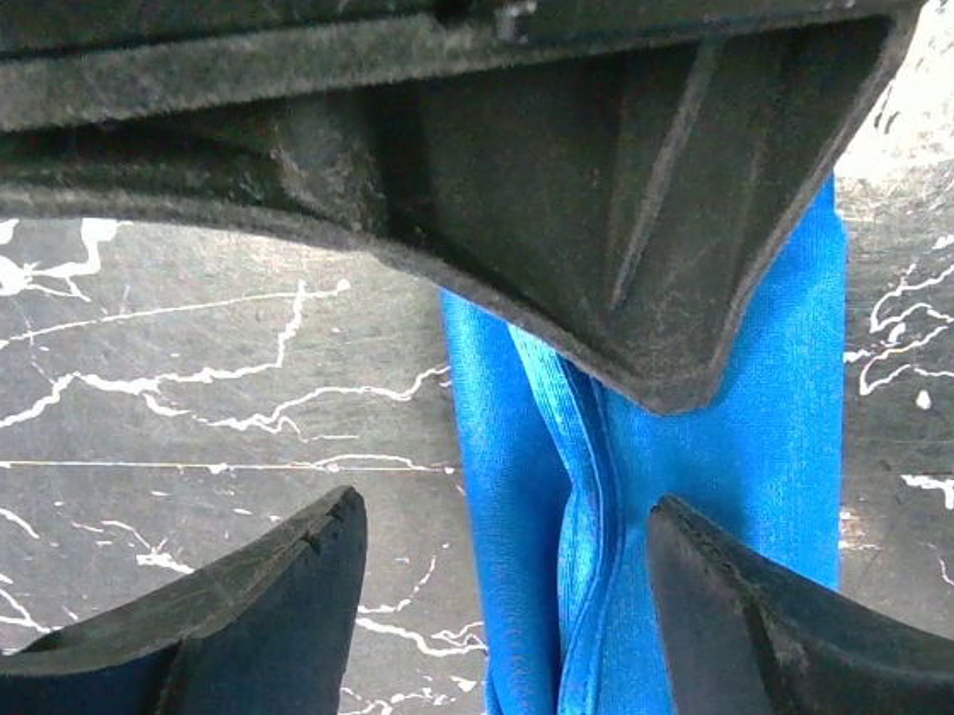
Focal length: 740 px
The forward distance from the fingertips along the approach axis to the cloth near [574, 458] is 5 mm.
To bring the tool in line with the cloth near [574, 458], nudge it right.
